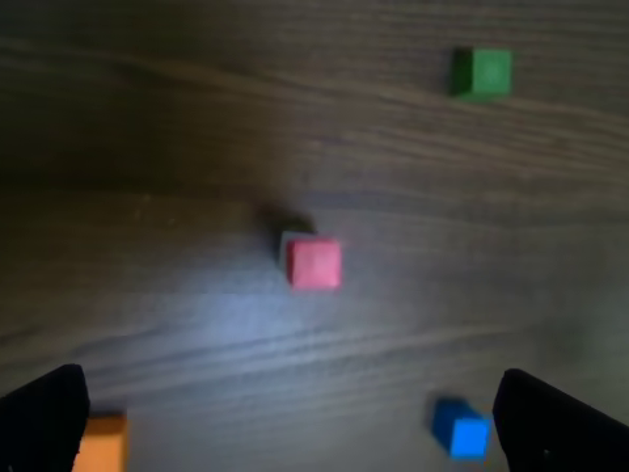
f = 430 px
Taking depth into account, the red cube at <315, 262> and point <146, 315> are 11.1 cm apart.
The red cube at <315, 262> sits 24.3 cm from the camera.
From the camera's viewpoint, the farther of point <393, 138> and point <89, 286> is point <393, 138>.
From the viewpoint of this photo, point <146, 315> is 25.7 cm away.
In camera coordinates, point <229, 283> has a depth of 26.9 cm.
